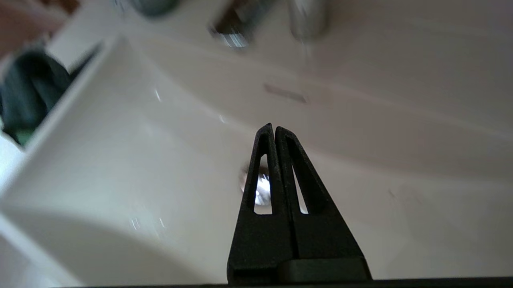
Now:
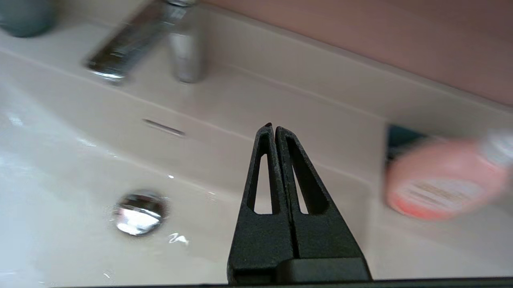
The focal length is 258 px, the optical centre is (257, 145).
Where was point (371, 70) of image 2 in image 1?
out of view
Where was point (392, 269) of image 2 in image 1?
out of view
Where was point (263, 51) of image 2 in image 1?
out of view
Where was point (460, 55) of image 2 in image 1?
out of view
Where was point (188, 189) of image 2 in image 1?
hidden
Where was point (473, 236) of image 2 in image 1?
out of view
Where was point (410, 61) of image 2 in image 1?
out of view
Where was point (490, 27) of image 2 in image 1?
out of view
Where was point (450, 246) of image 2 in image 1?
out of view
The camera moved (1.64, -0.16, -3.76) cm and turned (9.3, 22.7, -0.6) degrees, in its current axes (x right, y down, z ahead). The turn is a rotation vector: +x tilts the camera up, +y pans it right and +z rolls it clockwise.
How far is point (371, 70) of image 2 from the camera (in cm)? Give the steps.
In image 1: out of view, so can't triangulate
Depth ≈ 31.2 cm
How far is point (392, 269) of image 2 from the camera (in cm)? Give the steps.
In image 1: out of view, so can't triangulate
Depth ≈ 31.4 cm
